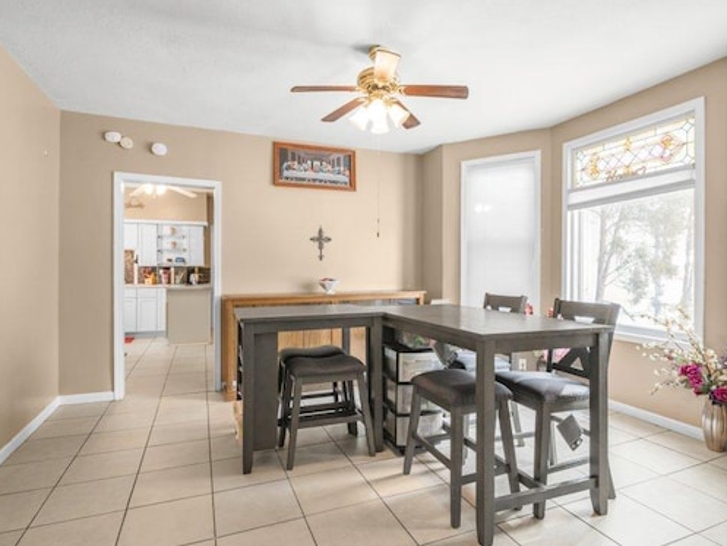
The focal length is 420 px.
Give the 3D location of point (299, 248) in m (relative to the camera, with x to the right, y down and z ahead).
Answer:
(-0.71, -0.28, 4.66)

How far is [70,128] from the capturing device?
3.79 metres

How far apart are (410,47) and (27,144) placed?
9.30 ft

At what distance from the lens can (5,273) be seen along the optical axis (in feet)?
8.88

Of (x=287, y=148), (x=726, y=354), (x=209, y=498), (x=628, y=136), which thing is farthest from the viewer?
(x=287, y=148)

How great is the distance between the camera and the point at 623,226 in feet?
11.7

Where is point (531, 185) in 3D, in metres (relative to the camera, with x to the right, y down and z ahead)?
(1.73, -0.90, 4.28)

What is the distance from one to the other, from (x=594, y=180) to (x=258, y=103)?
305cm

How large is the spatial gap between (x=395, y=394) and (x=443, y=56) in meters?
2.24

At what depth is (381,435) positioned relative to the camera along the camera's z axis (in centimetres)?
275

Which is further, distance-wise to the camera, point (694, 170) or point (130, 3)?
point (694, 170)

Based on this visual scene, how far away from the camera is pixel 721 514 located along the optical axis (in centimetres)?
201

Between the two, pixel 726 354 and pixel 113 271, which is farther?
pixel 113 271

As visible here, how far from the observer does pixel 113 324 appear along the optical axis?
155 inches

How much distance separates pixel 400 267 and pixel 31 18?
3828 mm

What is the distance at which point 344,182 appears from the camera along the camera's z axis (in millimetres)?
4824

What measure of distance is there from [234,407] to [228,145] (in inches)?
103

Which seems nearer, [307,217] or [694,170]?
[694,170]

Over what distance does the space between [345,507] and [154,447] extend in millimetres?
1515

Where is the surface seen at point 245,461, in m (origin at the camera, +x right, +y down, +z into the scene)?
(-0.69, 1.09, 2.45)

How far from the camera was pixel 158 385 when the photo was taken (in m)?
4.39

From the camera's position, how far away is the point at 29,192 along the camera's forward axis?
10.3ft

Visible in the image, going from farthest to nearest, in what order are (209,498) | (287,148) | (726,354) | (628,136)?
(287,148) → (628,136) → (726,354) → (209,498)
